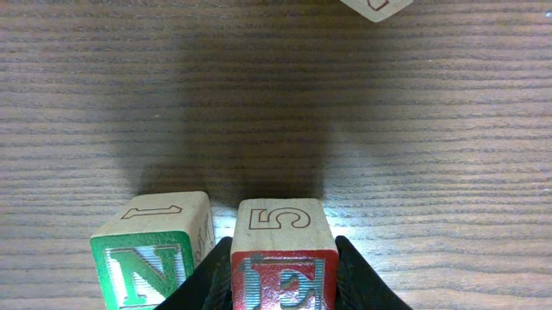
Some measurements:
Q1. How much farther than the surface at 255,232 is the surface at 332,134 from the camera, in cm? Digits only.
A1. 2.1

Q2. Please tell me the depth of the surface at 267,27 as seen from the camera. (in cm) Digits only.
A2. 9.6

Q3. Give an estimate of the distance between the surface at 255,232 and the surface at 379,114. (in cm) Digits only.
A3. 6.3

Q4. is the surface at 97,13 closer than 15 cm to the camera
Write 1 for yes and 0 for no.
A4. 1

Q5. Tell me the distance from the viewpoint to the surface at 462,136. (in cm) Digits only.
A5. 10.9

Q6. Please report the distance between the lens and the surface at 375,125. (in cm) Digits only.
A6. 10.6

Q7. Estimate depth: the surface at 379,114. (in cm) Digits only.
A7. 10.5

